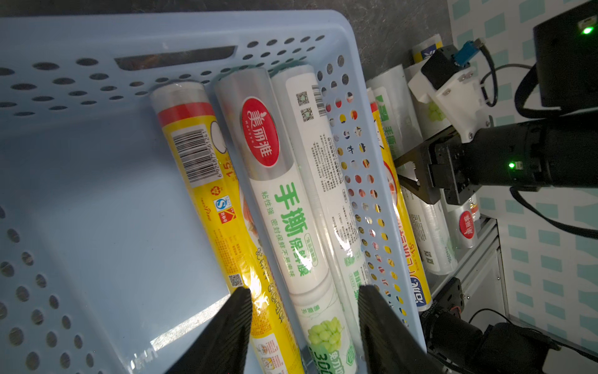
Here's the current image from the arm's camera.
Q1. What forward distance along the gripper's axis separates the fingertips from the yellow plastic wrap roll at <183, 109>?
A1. about 3.7 in

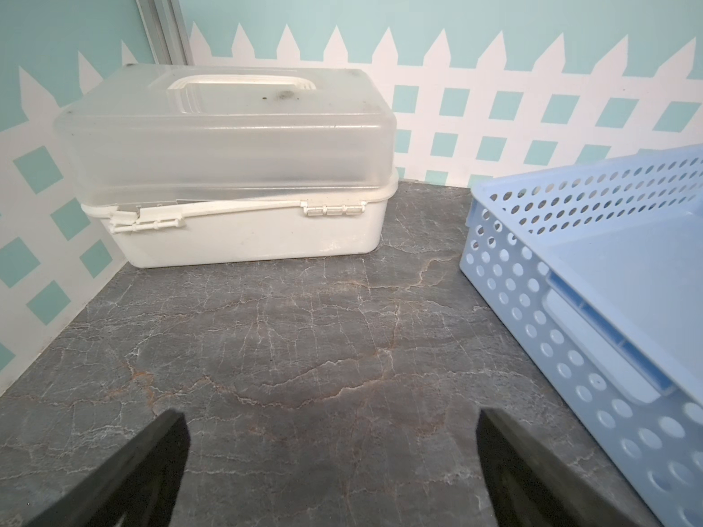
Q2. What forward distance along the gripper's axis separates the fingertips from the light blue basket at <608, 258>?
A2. about 8.2 in

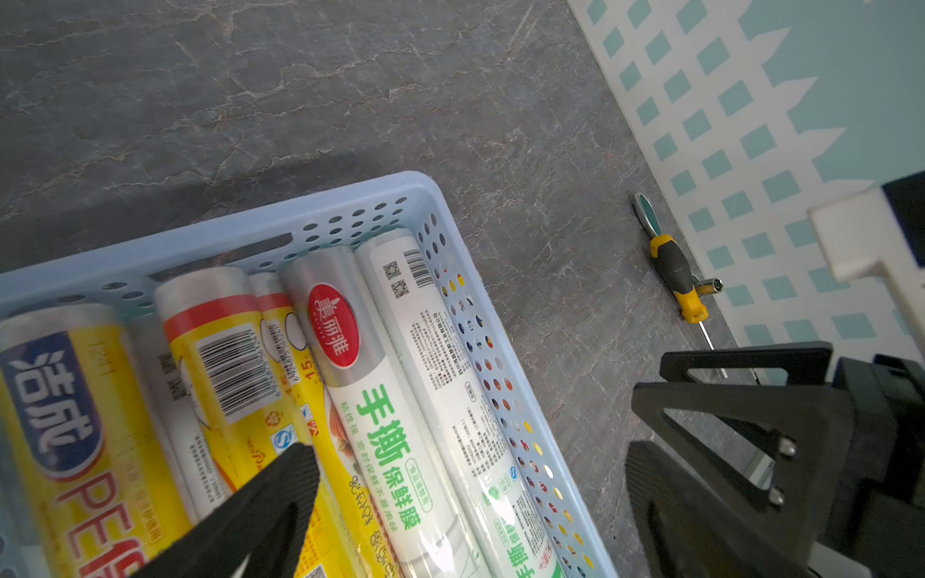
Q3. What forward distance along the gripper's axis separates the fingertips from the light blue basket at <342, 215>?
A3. about 4.9 in

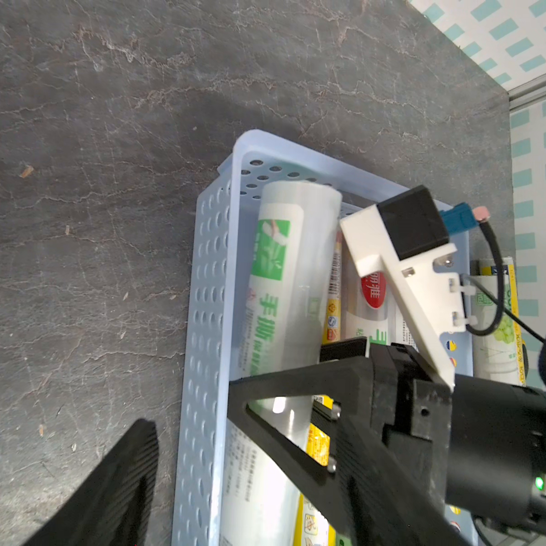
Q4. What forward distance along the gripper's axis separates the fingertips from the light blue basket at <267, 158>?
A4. about 5.1 in

